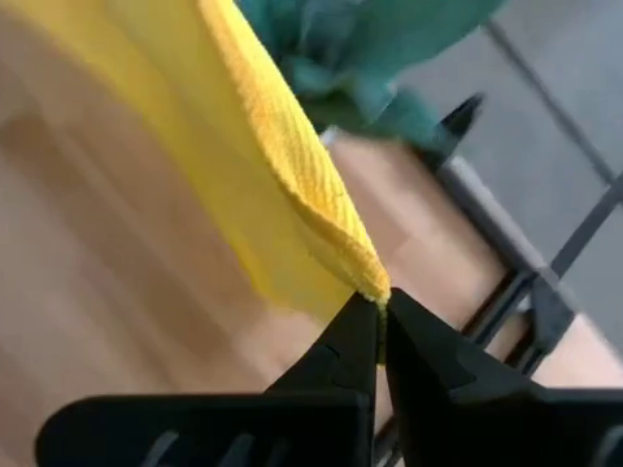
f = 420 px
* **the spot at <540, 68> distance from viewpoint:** 69 inches
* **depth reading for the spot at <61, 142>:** 13 inches
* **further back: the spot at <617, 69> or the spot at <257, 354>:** the spot at <617, 69>
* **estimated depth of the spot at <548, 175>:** 64 inches
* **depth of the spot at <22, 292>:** 12 inches
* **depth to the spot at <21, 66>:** 13 inches
